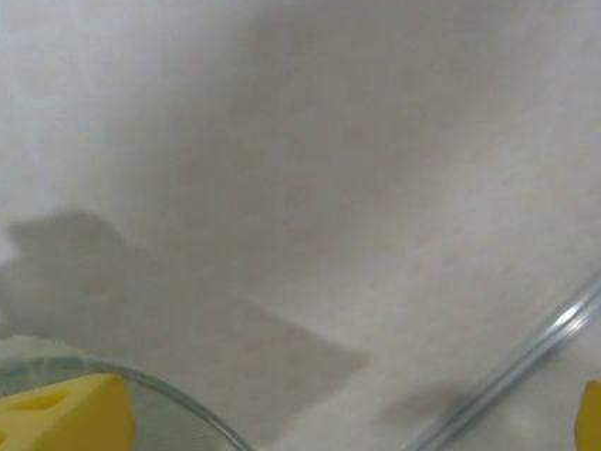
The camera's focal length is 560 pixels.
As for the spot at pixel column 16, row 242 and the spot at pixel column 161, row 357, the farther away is the spot at pixel column 161, row 357.
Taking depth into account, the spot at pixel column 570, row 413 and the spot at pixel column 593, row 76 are 0.471 m apart.
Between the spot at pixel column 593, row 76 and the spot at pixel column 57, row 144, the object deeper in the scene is the spot at pixel column 593, row 76.
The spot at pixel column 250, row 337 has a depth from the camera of 0.614 m.
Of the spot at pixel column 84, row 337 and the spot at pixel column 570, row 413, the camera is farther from the spot at pixel column 570, row 413.
